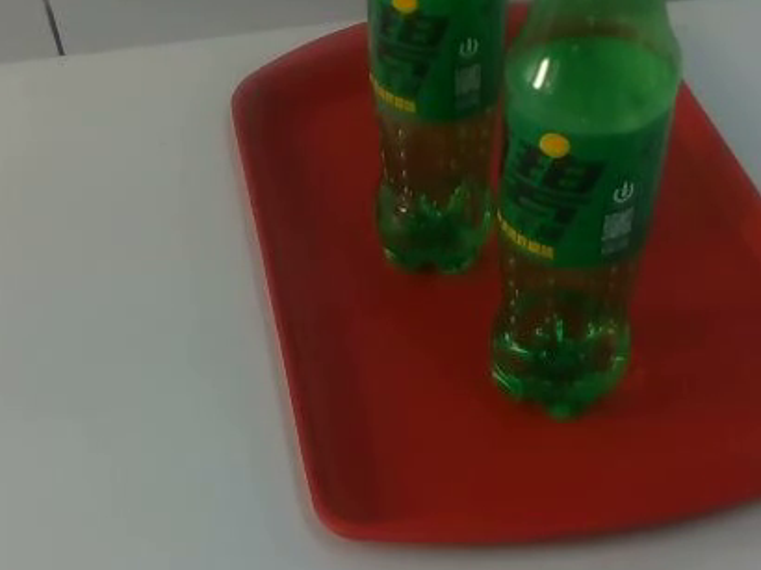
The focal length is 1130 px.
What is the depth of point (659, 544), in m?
0.469
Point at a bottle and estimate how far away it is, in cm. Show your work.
Pixel: (594, 69)
Endpoints: (501, 192), (655, 200)
Apparent size = √((655 − 501)² + (200 − 192)²) = 154 px
True size ≈ 5.7 cm
Depth = focal length × true size ÷ apparent size = 1130 × 5.7 ÷ 154 = 41.8 cm
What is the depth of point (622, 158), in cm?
39.8
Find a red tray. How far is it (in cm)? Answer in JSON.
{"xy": [750, 394], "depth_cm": 51.6}
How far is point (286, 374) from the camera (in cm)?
51.7
